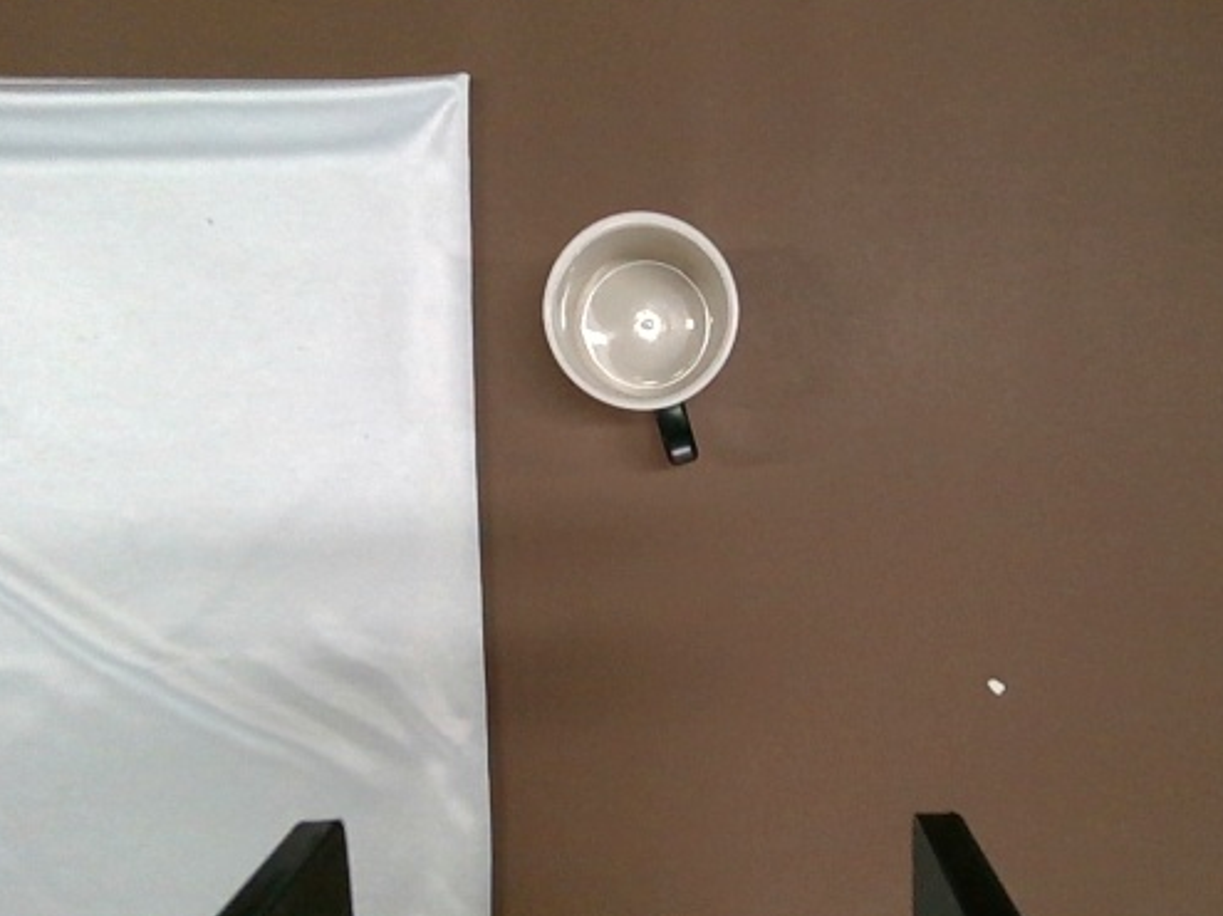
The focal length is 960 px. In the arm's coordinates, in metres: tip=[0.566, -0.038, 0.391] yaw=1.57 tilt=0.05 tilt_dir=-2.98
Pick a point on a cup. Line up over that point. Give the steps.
Cup: at (637, 303)
Where the gripper would land: (677, 537)
Offset right in the image ~ -0.022 m
Offset up in the image ~ 0.137 m
Image right, in the arm's axes = (cos(yaw), sin(yaw)) = (cos(1.57), sin(1.57)) = (0.001, 1.000)
Image up, in the arm's axes = (-sin(yaw), cos(yaw)) = (-1.000, 0.001)
Move = offset right * image right + offset up * image up = -0.022 * (0.001, 1.000) + 0.137 * (-1.000, 0.001) = (-0.137, -0.022) m
Goal = tip + move = (0.566, -0.038) + (-0.137, -0.022) = (0.429, -0.060) m
Distance to move = sqrt((-0.137)**2 + (-0.022)**2) = 0.139 m
Lined up before the move (within 0.02 m)? 0.139 >= 0.02, so no
